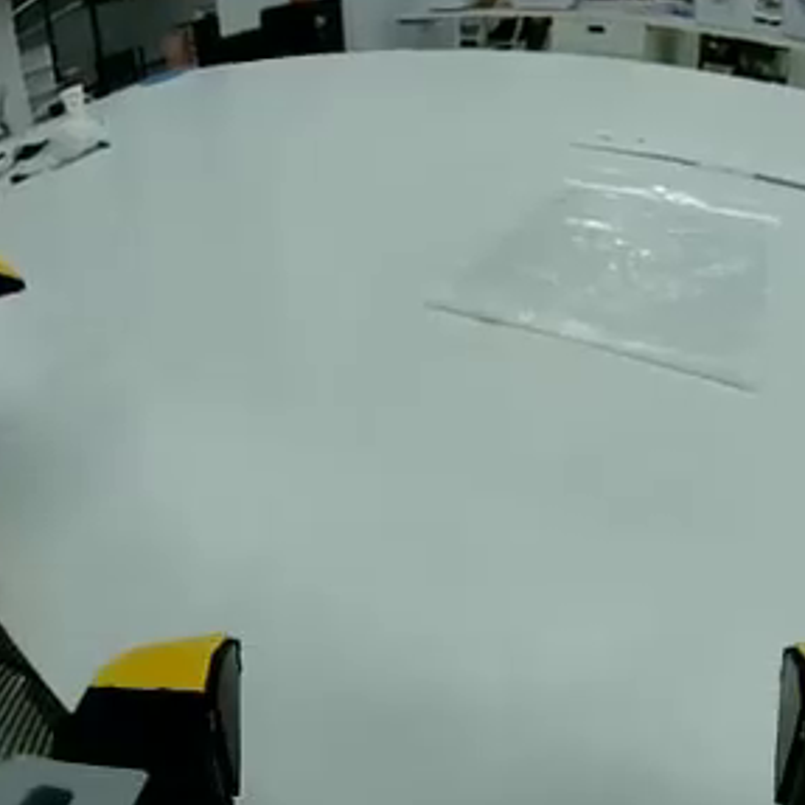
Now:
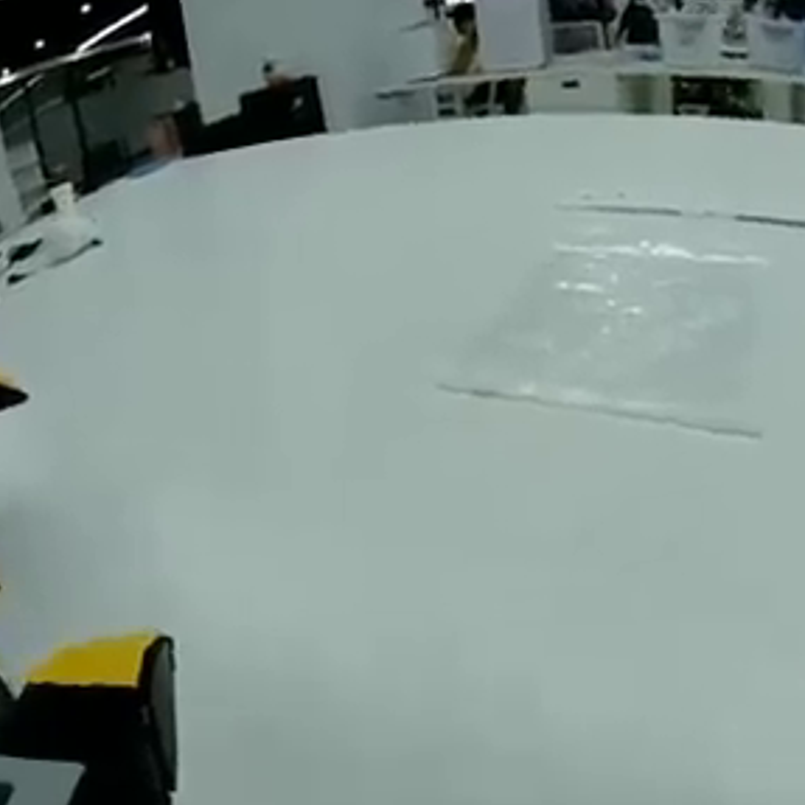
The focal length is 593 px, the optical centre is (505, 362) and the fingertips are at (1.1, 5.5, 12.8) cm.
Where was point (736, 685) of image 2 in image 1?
[713, 646]
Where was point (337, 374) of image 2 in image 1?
[338, 288]
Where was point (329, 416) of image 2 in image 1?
[326, 330]
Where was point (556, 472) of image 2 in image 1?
[551, 405]
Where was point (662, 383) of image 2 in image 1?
[665, 326]
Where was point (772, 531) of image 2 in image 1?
[763, 489]
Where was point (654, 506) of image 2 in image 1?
[647, 449]
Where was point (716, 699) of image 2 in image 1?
[692, 658]
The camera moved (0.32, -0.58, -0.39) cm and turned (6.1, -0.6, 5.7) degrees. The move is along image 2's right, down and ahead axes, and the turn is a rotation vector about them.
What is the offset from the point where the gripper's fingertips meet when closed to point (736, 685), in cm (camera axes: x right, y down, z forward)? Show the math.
In image 1: (713, 646)
Lens distortion: too large to triangulate
Depth by eye ≈ 15.8 cm
Right of the camera ≈ 7.4 cm
Down from the camera ≈ 10.3 cm
Offset = (right, down, depth) - fingertips = (7.4, 10.3, 15.8) - (1.1, 5.5, 12.8) = (6.3, 4.8, 3.0) cm
Between the fingers? no
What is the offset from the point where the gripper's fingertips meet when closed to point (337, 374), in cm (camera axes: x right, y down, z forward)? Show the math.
In image 1: (338, 288)
Lens distortion: small
Corrected for the turn = (338, 288) rotated by (-6.1, 0.6, -5.7) degrees = (342, 368)
Parallax in y = 368 - 374 = -6 px, too small to triangulate
Depth by eye ≈ 35.0 cm
Right of the camera ≈ -10.2 cm
Down from the camera ≈ 0.7 cm
Offset = (right, down, depth) - fingertips = (-10.2, 0.7, 35.0) - (1.1, 5.5, 12.8) = (-11.3, -4.8, 22.2) cm
Between the fingers? no
